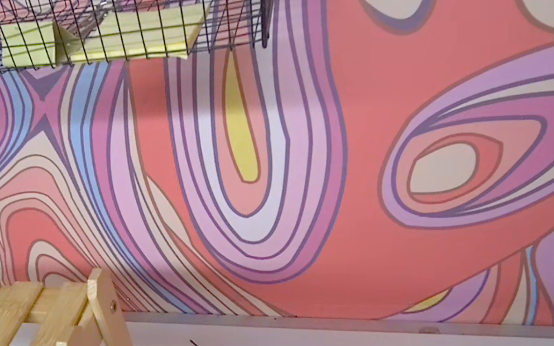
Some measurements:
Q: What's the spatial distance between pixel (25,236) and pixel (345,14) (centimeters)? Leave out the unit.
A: 47.4
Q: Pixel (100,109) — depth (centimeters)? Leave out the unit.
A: 51.4
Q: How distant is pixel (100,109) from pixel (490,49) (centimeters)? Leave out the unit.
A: 38.2
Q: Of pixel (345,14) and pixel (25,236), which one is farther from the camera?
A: pixel (25,236)
